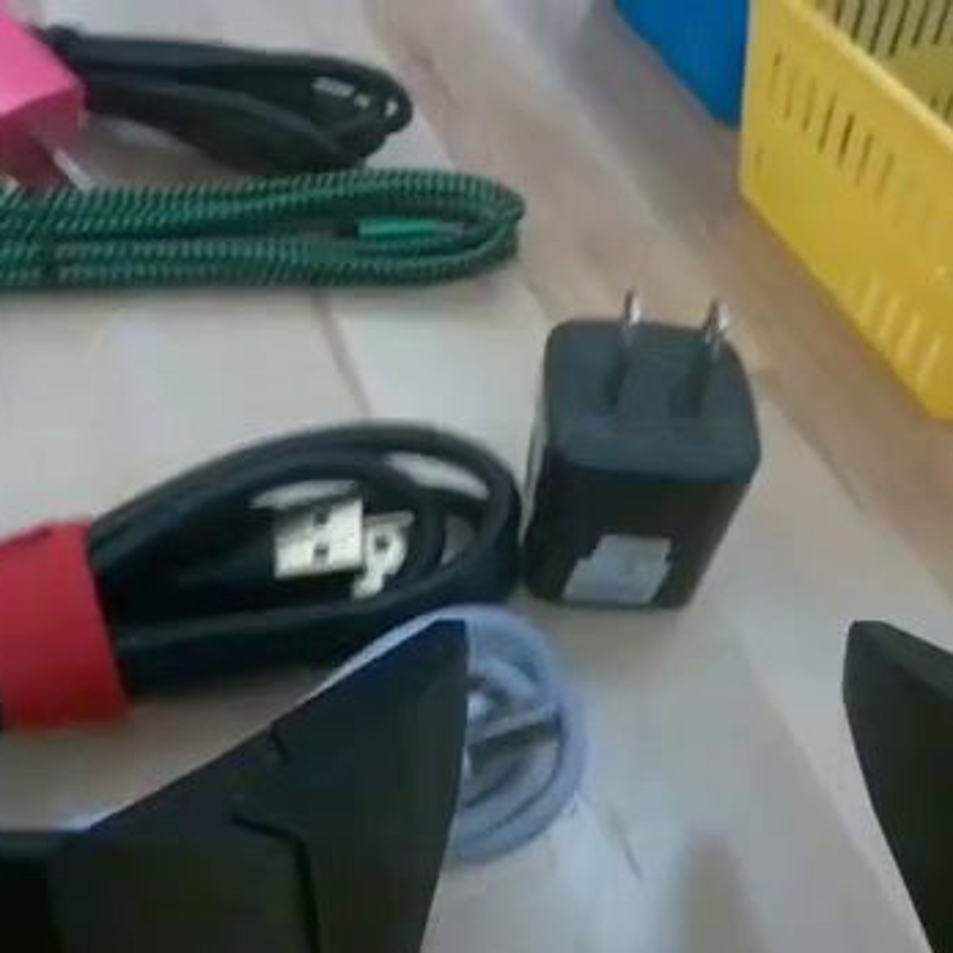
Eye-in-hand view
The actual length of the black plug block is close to 4.9 centimeters.
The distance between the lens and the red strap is 11.7 centimeters.
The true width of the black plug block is 3.4 centimeters.
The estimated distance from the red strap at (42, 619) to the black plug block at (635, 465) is 8.3 centimeters.
